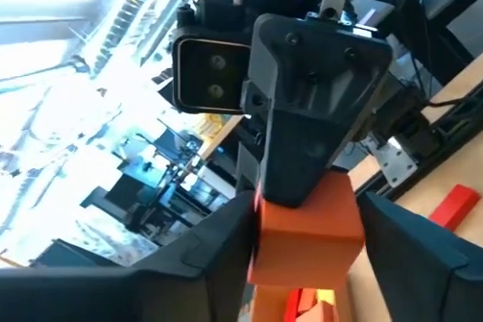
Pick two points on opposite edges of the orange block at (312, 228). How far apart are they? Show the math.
True span ≈ 3.0 cm
Edges: (260, 224), (363, 232)
Span in the image = √((363 - 260)² + (232 - 224)²) = 103 px
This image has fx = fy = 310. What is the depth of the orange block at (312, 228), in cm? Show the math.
Depth = focal length × true span / span in the image = 310 × 3.0 / 103 = 9.0 cm
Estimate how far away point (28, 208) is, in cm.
422.1
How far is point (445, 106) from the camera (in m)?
0.539
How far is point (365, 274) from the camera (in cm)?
44.3
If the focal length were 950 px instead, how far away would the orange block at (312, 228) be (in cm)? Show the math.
Depth = focal length × true span / span in the image = 950 × 3.0 / 103 = 27.7 cm
